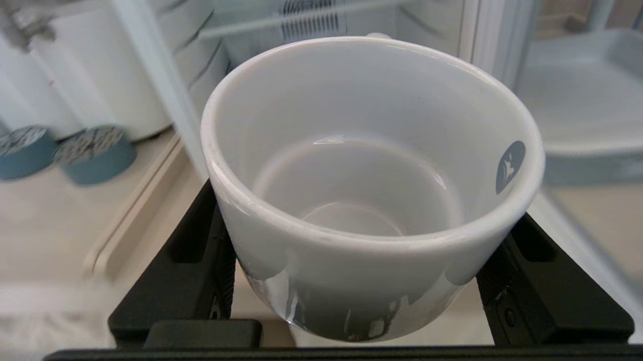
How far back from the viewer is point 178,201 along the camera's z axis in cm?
49.0

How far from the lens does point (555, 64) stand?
23.86 inches

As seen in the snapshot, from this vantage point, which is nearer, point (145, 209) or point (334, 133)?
point (334, 133)

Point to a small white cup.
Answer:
(371, 190)

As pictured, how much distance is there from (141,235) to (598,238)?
1.805 ft

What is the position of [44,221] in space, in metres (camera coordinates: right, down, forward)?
(-0.428, 0.064, 0.499)

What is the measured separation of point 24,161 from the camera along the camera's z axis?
1.981 feet

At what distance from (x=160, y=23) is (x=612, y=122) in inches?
24.34

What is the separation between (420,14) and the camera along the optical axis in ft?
1.430

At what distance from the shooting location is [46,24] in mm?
493

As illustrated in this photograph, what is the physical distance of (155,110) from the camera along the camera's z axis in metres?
0.618

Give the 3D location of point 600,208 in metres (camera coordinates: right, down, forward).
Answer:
(0.321, 0.033, 0.370)

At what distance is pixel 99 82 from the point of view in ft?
1.813

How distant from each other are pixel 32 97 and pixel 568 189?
0.903m

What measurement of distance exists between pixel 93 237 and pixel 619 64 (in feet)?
2.978

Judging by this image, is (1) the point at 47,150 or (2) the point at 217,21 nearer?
(2) the point at 217,21

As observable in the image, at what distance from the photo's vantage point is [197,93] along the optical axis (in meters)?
0.400
